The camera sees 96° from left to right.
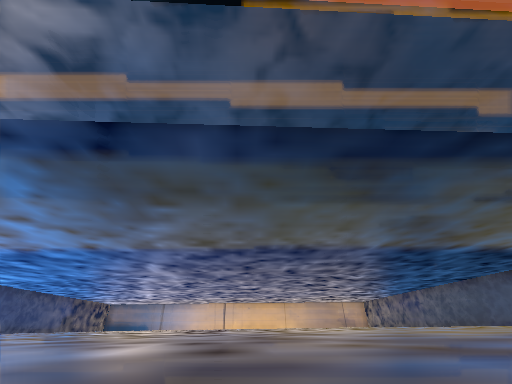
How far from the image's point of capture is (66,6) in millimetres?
101

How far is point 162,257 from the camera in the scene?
0.533 metres

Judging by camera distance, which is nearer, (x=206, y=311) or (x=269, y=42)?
(x=269, y=42)

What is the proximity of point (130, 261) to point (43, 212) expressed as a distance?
0.909 ft

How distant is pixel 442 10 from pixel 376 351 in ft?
0.497

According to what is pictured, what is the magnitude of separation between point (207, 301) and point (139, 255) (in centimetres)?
105.2

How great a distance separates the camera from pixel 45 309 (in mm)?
1013

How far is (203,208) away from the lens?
318 millimetres

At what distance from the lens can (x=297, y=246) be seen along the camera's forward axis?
47.5 cm

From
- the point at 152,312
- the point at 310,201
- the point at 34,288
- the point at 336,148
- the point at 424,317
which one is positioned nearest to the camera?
the point at 336,148

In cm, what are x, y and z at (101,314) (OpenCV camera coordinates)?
(-95.2, 75.5, 141.4)

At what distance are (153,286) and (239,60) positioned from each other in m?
0.969

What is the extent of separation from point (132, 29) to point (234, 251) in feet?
1.449

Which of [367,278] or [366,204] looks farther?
[367,278]

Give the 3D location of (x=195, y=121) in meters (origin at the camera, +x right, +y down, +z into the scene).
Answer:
(-0.042, -0.049, 0.159)

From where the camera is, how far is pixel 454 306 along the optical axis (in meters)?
0.902

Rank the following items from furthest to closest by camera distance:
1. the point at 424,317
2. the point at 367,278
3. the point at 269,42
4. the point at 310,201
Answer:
the point at 424,317 > the point at 367,278 > the point at 310,201 > the point at 269,42

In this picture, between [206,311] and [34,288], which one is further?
[206,311]

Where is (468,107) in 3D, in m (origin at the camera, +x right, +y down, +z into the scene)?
(0.140, -0.056, 0.151)

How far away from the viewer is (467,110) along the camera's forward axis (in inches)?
6.05

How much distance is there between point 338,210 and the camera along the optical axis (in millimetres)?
330

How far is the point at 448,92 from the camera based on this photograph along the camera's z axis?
0.464 ft

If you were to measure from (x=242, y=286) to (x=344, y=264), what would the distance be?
0.462m
